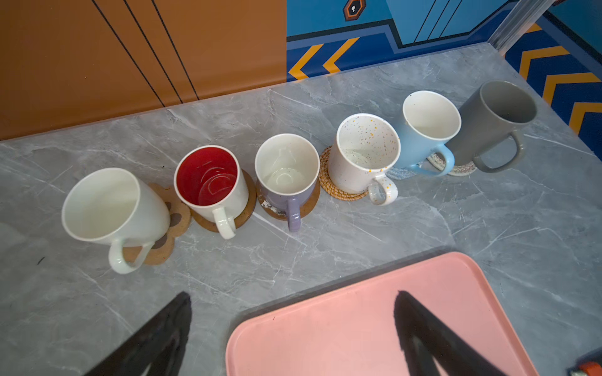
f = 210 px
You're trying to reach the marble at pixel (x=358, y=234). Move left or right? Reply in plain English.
The marble at pixel (x=358, y=234) is positioned to the gripper's right.
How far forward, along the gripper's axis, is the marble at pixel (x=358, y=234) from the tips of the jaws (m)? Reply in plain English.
Ignoring sideways offset, the marble at pixel (x=358, y=234) is ahead of the fingertips along the gripper's axis by 0.211m.
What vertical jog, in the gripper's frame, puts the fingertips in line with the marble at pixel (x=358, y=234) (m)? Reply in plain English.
For the arm to point straight at the marble at pixel (x=358, y=234), its up/down shift in the gripper's own frame is 0.135m down.
